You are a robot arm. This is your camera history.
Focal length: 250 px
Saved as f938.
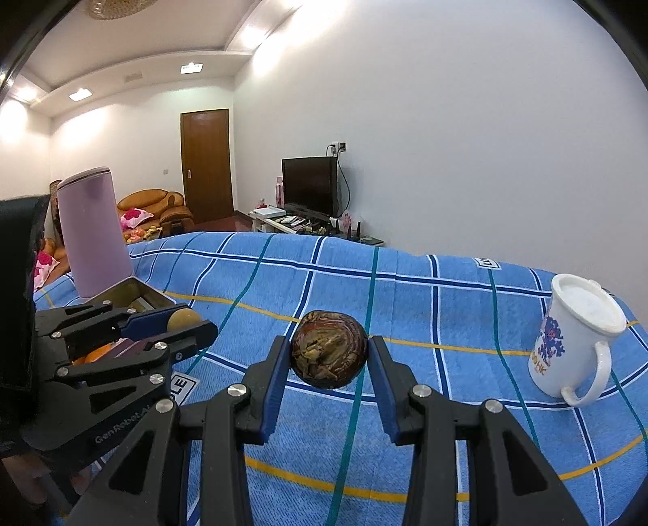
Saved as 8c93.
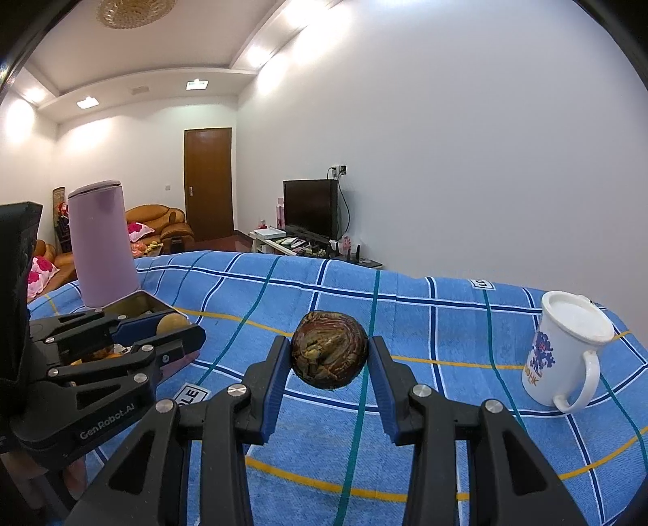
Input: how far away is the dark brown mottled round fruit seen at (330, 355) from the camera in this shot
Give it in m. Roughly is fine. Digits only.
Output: 0.11
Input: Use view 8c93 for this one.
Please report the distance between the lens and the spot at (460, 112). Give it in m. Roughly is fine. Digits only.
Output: 0.91
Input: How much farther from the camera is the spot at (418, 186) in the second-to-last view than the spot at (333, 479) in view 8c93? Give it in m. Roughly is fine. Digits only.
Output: 1.11
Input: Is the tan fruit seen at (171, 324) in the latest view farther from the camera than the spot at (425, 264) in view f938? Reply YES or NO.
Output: NO
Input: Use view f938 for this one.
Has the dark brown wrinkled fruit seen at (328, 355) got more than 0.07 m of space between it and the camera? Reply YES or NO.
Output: YES
